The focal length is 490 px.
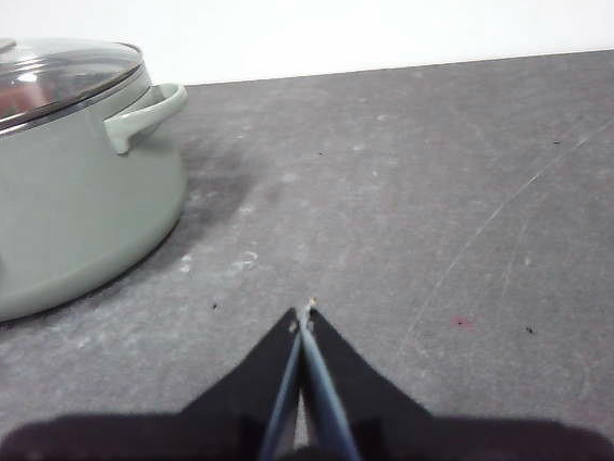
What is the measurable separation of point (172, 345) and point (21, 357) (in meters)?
0.101

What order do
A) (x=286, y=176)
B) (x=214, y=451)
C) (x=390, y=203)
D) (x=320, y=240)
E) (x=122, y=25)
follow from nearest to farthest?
(x=214, y=451)
(x=320, y=240)
(x=390, y=203)
(x=286, y=176)
(x=122, y=25)

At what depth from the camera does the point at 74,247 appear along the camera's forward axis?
31.8 centimetres

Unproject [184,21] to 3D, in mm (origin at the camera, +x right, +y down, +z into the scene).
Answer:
(-191, -326, 760)

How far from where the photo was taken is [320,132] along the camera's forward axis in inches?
22.16

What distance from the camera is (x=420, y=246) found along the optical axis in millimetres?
356

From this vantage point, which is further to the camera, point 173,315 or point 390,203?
point 390,203

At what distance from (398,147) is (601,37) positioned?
38.3 centimetres

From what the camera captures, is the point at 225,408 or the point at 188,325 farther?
the point at 188,325

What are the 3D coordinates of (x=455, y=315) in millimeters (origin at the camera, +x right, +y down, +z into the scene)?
(89, 51, 295)

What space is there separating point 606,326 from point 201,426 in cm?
28.2

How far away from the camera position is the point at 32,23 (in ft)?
2.634

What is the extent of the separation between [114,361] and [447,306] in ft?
0.680

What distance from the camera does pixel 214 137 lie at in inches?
23.46

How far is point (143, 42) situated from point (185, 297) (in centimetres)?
59.5

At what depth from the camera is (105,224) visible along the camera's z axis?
32.9 centimetres

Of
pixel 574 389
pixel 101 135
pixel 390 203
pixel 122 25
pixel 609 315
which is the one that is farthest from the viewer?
pixel 122 25

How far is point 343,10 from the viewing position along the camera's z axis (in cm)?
70.8

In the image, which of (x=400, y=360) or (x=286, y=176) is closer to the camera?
(x=400, y=360)

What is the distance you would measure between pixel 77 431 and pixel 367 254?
12.20 inches

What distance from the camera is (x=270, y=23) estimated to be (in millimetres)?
737

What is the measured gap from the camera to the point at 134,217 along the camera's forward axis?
346 mm

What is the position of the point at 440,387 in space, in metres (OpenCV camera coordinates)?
(0.069, 0.081, 0.255)
